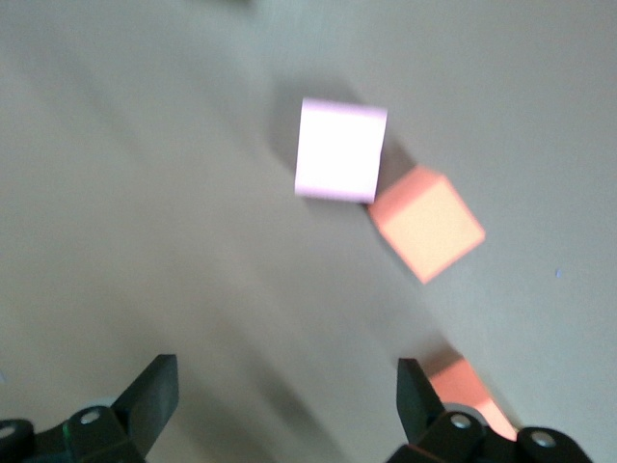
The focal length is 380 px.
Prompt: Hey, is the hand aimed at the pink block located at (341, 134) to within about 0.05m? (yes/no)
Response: No

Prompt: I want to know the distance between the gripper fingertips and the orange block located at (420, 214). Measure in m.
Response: About 0.167m

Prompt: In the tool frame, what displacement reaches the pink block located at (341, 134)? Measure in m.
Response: 0.031m right; 0.124m up; 0.110m forward

